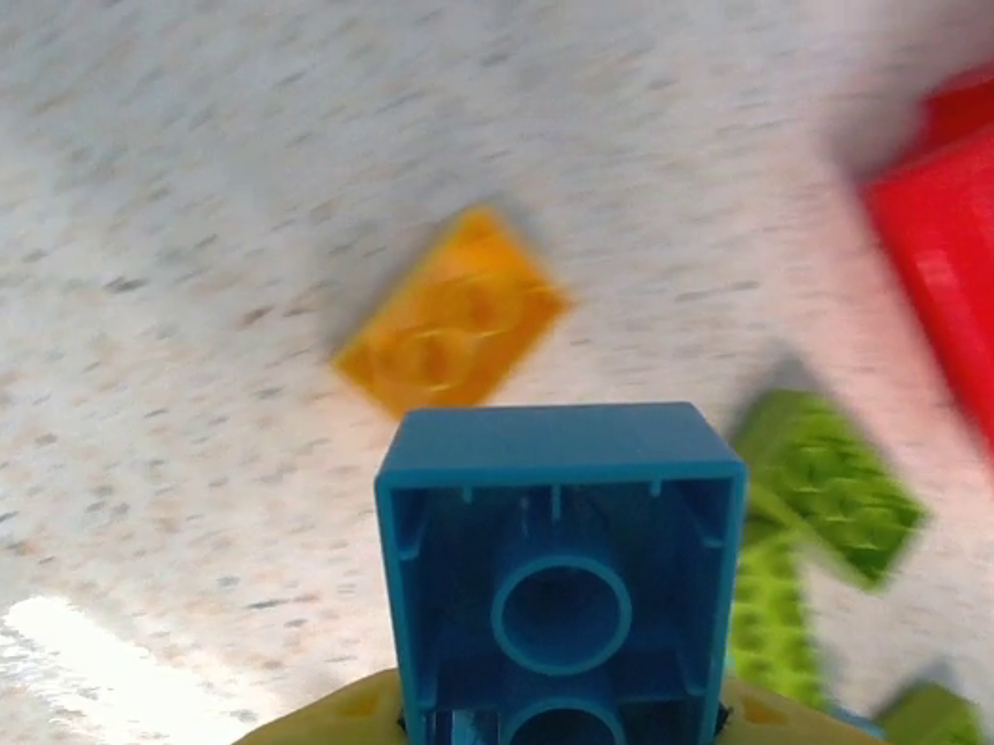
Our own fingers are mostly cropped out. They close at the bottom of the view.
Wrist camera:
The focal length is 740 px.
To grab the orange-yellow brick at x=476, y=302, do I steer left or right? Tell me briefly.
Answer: The orange-yellow brick at x=476, y=302? left.
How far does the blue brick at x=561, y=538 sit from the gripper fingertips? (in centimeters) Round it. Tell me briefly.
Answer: Around 3 cm, I'd say.
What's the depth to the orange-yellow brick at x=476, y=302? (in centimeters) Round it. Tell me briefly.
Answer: About 16 cm.
